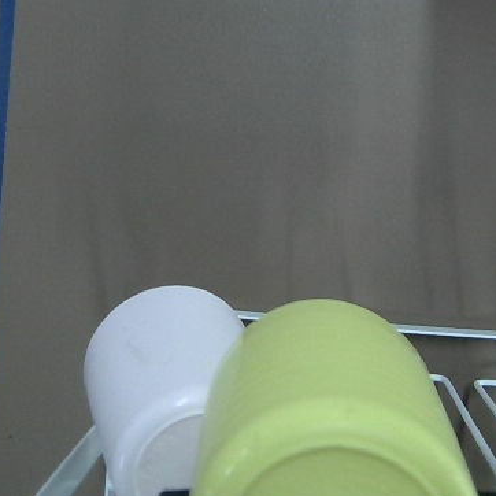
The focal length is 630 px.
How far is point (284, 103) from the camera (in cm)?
37.5
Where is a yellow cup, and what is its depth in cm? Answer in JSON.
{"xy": [325, 411], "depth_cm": 12.7}
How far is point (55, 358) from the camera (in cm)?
37.6
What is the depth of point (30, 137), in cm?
38.0
